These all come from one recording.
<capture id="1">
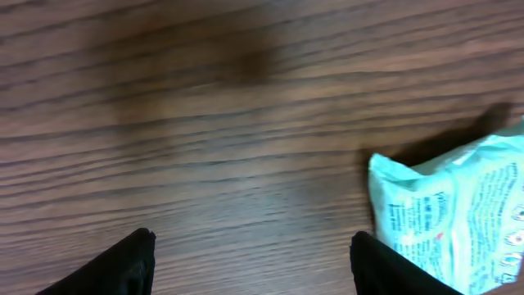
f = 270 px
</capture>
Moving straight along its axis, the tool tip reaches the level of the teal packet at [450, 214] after two centimetres.
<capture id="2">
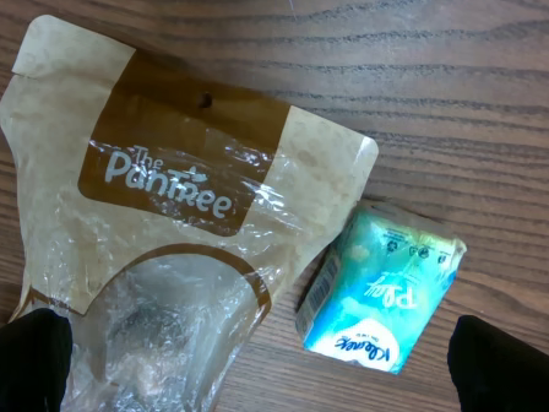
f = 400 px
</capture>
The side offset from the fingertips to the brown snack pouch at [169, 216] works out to four centimetres left.
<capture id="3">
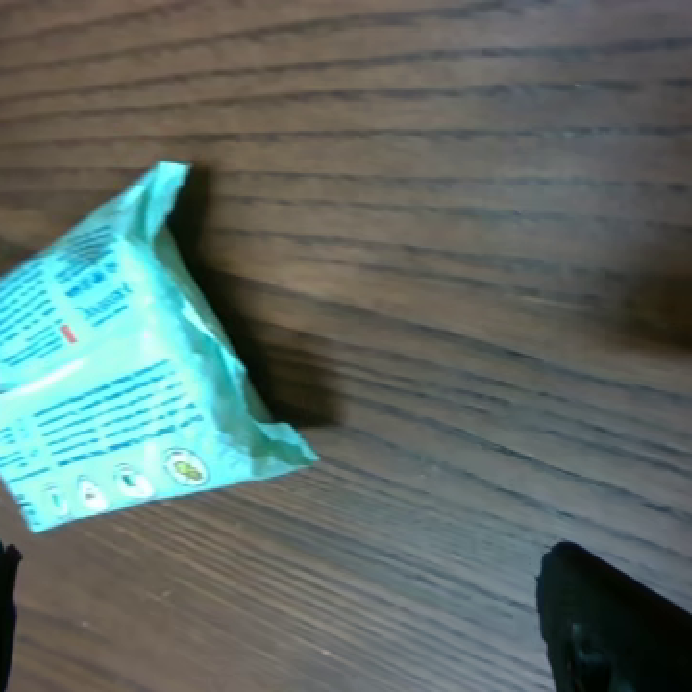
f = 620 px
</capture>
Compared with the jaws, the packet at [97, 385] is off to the left.
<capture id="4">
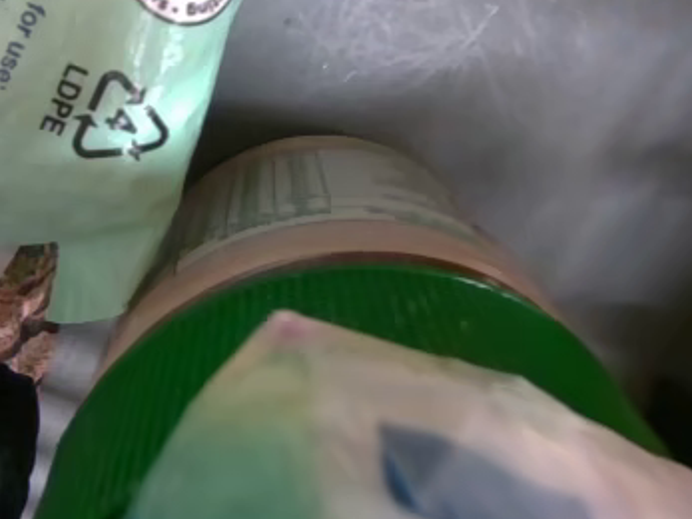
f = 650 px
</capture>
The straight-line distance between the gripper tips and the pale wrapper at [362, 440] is five centimetres.
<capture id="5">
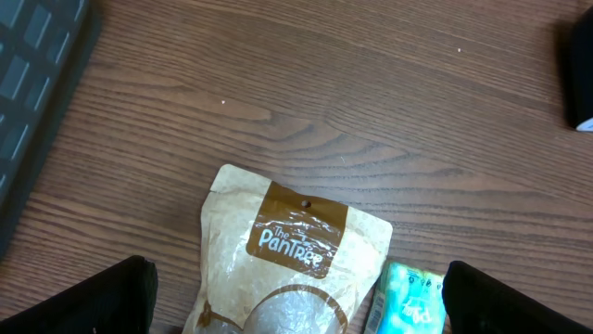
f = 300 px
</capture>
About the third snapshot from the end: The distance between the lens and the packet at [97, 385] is sixteen centimetres.
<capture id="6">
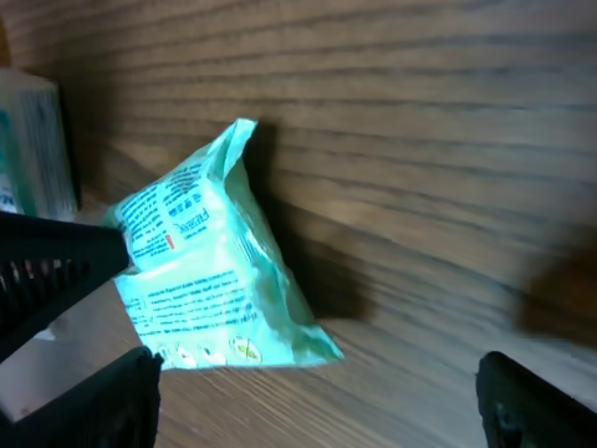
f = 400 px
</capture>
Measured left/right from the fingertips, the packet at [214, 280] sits four centimetres left.
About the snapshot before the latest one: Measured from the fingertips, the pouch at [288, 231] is fourteen centimetres away.
